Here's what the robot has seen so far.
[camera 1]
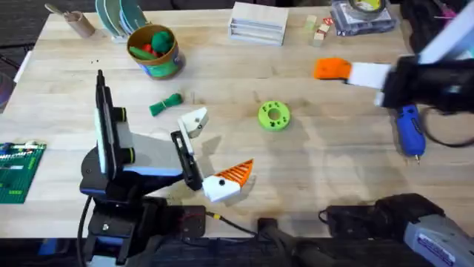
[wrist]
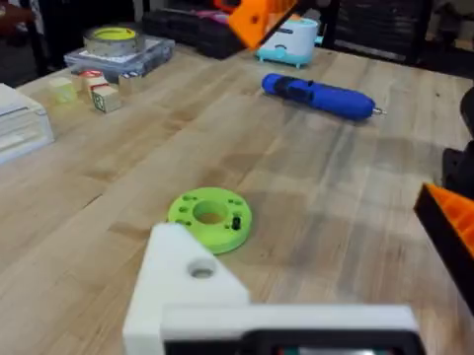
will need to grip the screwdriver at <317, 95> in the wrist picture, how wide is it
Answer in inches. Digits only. 1.7
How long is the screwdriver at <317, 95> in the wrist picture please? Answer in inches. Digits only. 9.0
